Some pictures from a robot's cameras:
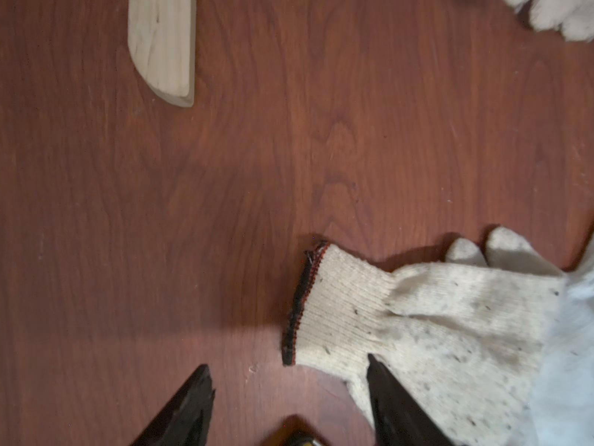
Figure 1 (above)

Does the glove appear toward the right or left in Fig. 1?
right
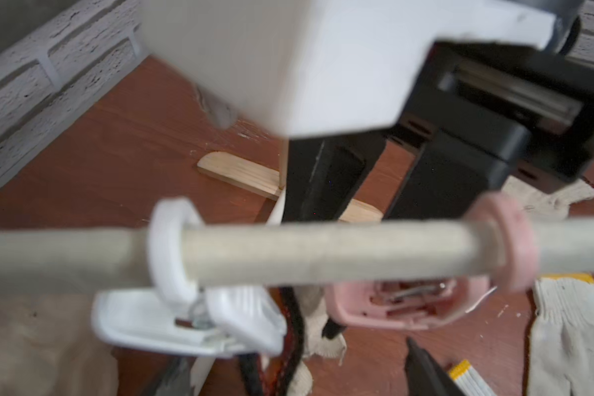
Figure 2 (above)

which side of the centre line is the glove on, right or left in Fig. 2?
right
